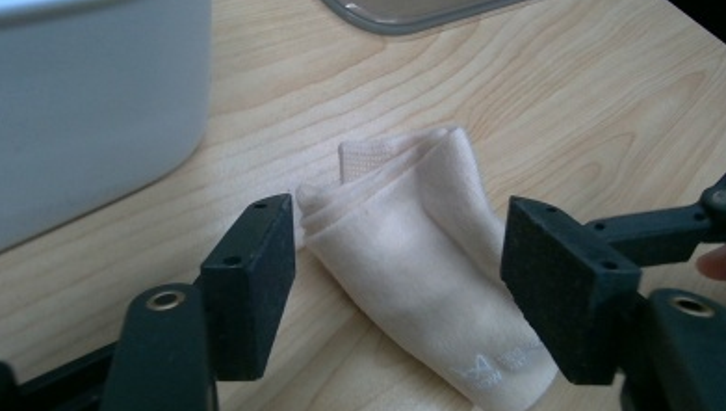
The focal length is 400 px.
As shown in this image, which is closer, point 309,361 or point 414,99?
point 309,361

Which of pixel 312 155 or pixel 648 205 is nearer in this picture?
pixel 312 155

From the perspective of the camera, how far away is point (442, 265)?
132 mm

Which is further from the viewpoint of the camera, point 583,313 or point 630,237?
point 630,237

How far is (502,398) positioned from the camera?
12.6 centimetres

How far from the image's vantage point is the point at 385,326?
133 millimetres

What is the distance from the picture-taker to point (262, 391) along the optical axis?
0.118 meters

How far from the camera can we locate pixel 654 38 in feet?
1.085

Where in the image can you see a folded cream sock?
(422, 259)

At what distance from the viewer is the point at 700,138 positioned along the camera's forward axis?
0.269 meters

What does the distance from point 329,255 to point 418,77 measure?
12.3 centimetres

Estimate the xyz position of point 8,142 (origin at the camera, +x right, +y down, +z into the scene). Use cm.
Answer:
(-7.7, -1.4, 8.6)

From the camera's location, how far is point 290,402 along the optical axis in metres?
0.119

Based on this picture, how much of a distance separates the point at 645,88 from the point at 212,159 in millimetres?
295

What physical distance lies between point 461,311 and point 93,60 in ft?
0.392

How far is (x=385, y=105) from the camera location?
19.5 cm

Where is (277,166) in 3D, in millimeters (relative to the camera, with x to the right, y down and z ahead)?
(-34, -15, 159)

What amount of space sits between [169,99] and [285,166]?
56 millimetres
